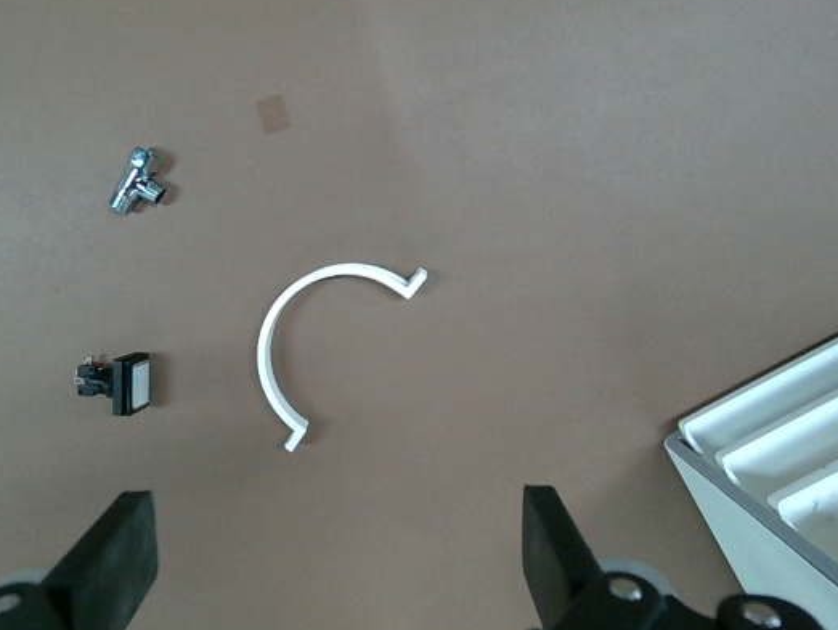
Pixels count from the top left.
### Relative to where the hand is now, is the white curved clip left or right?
right

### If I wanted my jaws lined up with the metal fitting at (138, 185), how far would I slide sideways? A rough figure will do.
20cm left

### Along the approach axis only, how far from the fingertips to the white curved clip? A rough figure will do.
approximately 37cm

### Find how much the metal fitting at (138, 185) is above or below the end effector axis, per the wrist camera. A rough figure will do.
10cm up

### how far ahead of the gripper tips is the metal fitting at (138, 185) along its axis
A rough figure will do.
approximately 38cm

